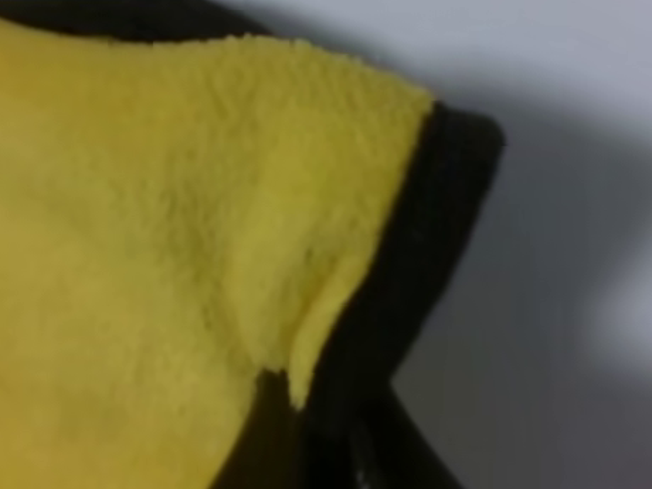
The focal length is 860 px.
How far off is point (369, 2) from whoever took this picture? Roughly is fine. About 13 centimetres from the camera.
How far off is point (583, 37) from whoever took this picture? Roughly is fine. About 13 centimetres from the camera.
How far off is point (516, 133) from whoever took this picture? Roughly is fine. About 14 centimetres from the camera.
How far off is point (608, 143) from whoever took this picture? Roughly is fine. About 13 centimetres from the camera.
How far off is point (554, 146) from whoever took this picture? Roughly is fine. About 14 centimetres from the camera.
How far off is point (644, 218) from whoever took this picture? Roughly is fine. About 14 centimetres from the camera.
